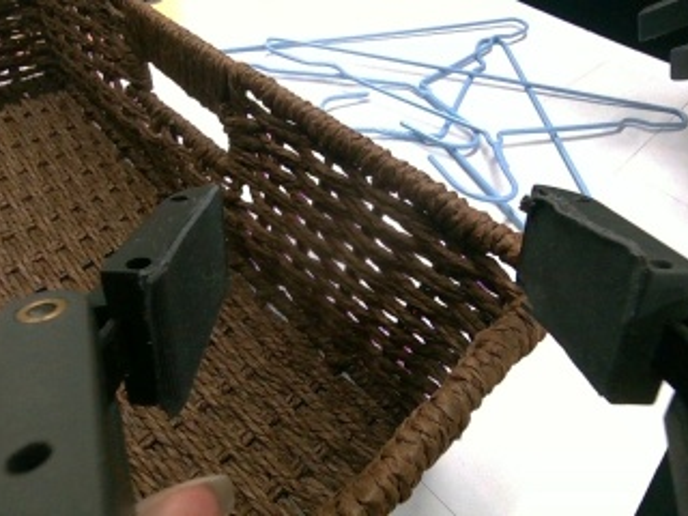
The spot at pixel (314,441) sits 19.9 centimetres from the camera.
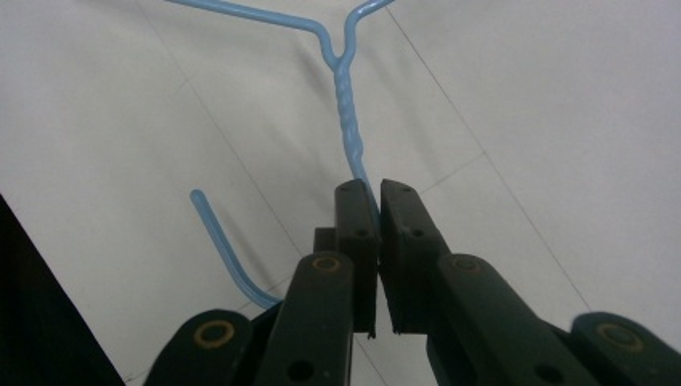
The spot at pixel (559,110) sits 14.7 centimetres from the camera.
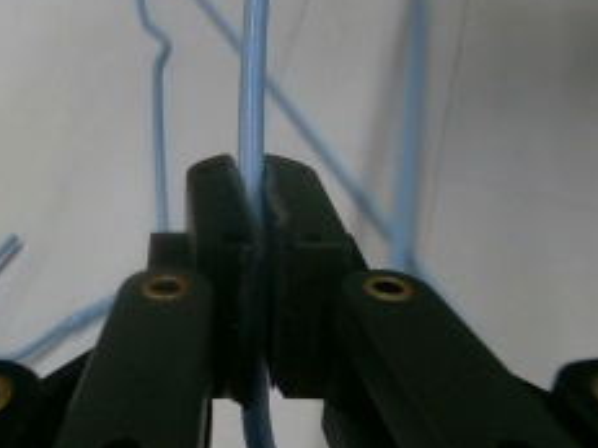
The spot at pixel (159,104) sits 30.4 centimetres from the camera.
